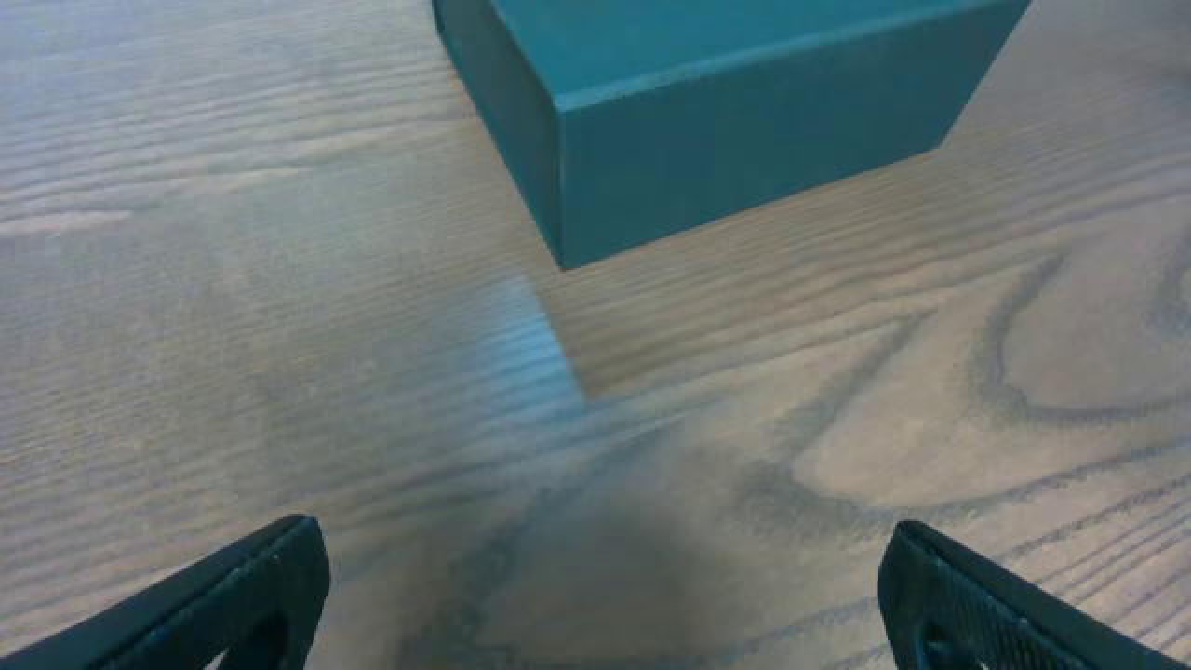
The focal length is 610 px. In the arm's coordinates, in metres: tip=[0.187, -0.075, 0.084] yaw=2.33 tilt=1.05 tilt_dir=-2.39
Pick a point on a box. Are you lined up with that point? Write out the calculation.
Box: pixel (676, 110)
Where the gripper would land if it went straight down: (585, 638)
Gap right in the image ≈ 0.026 m
Gap up in the image ≈ 0.154 m
Image right, in the arm's axes = (cos(yaw), sin(yaw)) = (cos(2.33), sin(2.33)) = (-0.688, 0.725)
Image up, in the arm's axes = (-sin(yaw), cos(yaw)) = (-0.725, -0.688)
Move = gap right * image right + gap up * image up = 0.026 * (-0.688, 0.725) + 0.154 * (-0.725, -0.688) = (-0.130, -0.087) m
Target = tip + move = (0.187, -0.075) + (-0.130, -0.087) = (0.057, -0.162) m
Length of the move = sqrt((-0.130)^2 + (-0.087)^2) = 0.156 m
Lined up (within 0.02 m)? 0.156 >= 0.02, so no
